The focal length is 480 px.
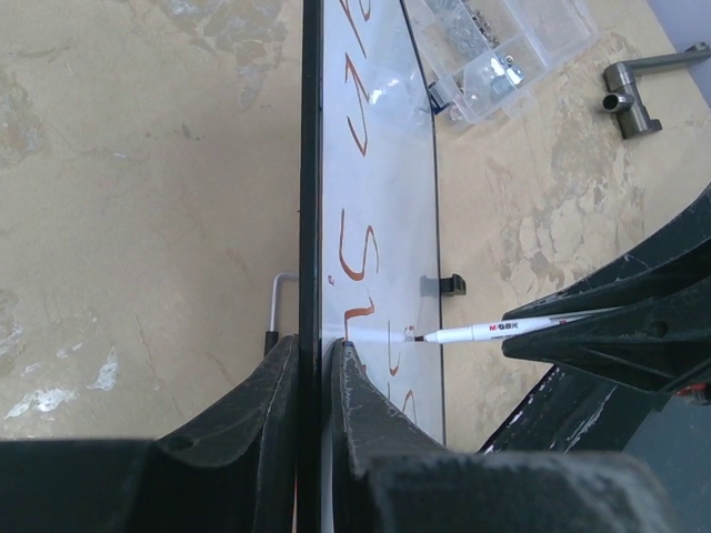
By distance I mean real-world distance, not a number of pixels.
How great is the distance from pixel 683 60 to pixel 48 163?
742 millimetres

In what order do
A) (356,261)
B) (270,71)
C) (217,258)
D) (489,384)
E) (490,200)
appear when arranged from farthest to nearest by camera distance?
(490,200) > (489,384) > (270,71) > (217,258) > (356,261)

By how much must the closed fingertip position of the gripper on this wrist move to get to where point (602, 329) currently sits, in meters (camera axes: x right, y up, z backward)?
(0.127, -0.004, -0.077)

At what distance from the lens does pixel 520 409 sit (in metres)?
0.46

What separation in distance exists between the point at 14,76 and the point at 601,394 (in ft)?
1.92

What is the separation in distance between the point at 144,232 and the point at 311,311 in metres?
0.26

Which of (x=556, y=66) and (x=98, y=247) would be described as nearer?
(x=98, y=247)

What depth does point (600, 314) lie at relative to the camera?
22.7 centimetres

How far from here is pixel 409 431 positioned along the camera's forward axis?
7.9 cm

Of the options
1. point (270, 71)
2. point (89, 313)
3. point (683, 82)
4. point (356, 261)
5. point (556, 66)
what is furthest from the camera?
point (683, 82)

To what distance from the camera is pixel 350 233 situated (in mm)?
168

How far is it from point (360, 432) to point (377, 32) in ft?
0.64

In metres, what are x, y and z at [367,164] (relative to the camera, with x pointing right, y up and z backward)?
(0.005, 0.041, -0.193)

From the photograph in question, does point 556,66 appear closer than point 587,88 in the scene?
Yes

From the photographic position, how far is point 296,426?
0.305 feet

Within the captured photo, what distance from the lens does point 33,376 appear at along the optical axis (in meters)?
0.30

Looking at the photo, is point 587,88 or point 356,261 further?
point 587,88

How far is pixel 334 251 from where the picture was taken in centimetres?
15.1

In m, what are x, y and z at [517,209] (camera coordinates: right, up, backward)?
(0.166, 0.059, -0.495)

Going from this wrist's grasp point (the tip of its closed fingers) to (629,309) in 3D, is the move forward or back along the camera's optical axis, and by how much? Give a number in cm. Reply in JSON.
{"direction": "forward", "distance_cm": 6.7}

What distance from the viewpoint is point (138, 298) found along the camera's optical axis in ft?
1.10

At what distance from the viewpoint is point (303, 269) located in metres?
0.14

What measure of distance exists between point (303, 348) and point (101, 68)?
1.095 feet

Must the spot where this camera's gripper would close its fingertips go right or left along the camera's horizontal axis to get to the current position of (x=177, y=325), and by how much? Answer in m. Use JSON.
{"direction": "left", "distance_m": 0.118}

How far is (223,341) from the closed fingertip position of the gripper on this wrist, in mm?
227

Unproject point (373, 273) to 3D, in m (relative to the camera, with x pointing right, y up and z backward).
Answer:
(0.007, -0.003, -0.194)

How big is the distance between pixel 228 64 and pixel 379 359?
1.014ft
